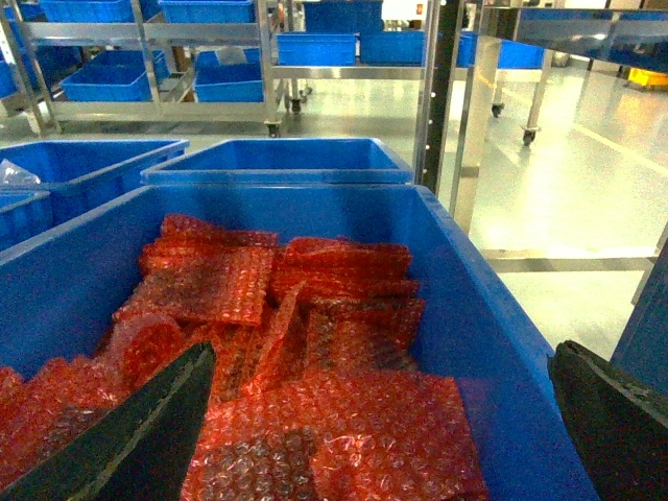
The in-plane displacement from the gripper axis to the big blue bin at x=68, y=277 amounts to 24.1 cm to the left and 11.7 cm down.
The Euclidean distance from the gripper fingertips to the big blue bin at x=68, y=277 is 34.3 cm.
